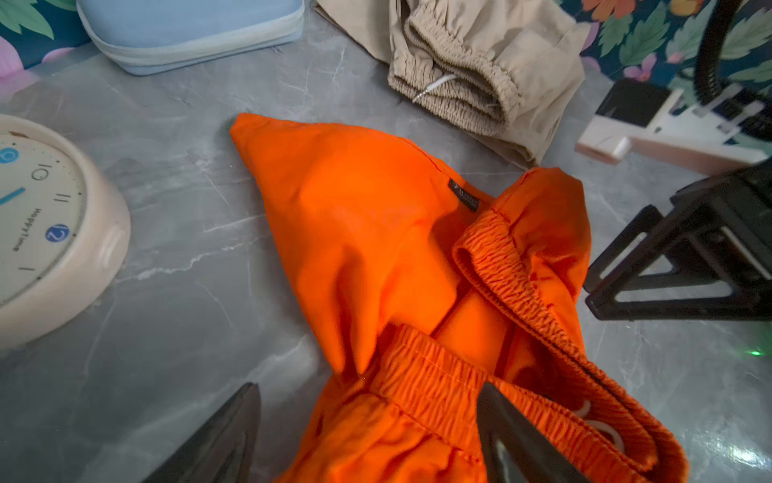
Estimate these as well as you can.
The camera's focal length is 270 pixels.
**Which is positioned farther from the gripper's fingertips, the round alarm clock or the bright orange cloth shorts @ (435, 287)?**
The round alarm clock

**As seen in this image, should the gripper go down or up to line up with the blue case @ (157, 36)?**
Up

**Which side should the blue case @ (157, 36) be moved toward, right or left in this photo, to come in line with the gripper?**
Right

**If the camera-carrying gripper advances 500 millimeters, do the fingertips stop short of the point even with the blue case @ (157, 36)?**
Nope

